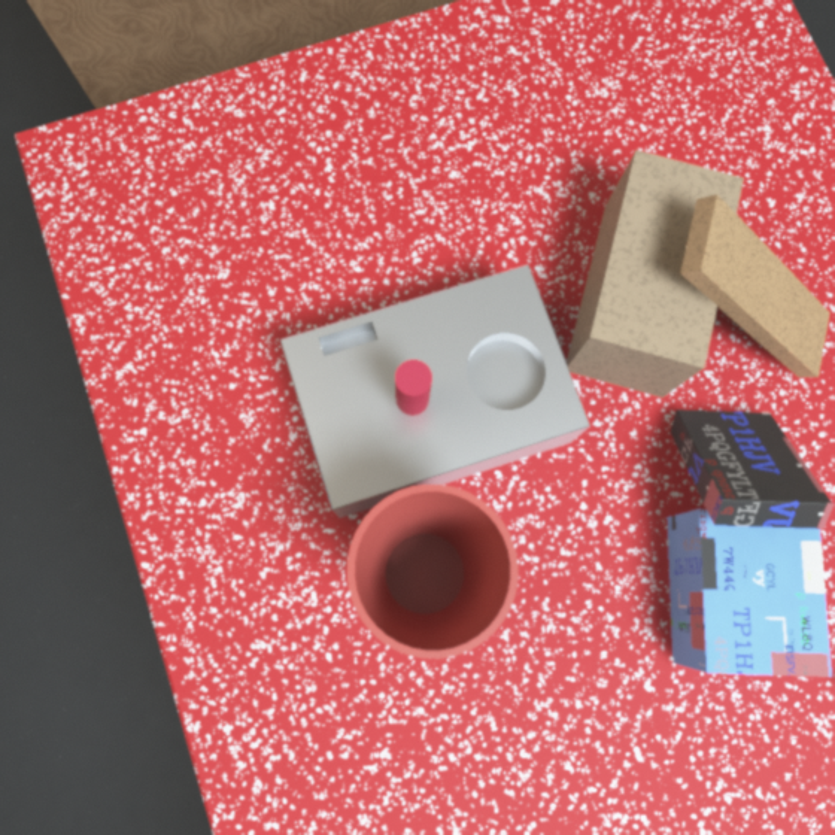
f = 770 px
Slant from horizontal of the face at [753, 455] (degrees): 44
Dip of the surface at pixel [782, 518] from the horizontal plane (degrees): 46
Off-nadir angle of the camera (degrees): 12
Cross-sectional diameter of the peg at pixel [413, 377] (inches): 0.7
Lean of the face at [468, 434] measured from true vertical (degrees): 90
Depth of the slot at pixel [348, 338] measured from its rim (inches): 0.5
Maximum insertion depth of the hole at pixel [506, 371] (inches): 0.5
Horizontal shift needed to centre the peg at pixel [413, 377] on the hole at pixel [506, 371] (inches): 2.0
